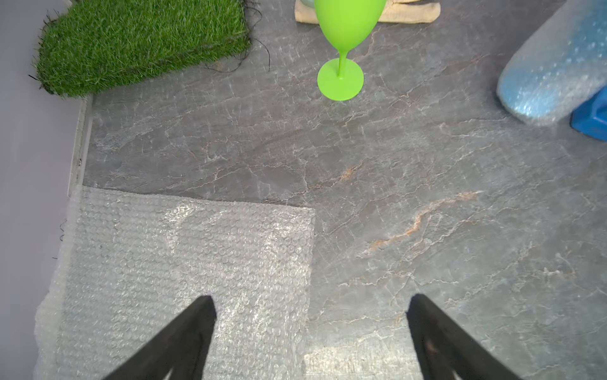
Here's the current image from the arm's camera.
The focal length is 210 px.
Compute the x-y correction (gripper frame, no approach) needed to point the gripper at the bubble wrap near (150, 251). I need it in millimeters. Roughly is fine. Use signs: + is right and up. [-223, -127]
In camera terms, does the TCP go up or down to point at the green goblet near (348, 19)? up
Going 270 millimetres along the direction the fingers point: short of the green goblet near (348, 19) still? no
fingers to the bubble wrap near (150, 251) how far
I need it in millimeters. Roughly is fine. 309
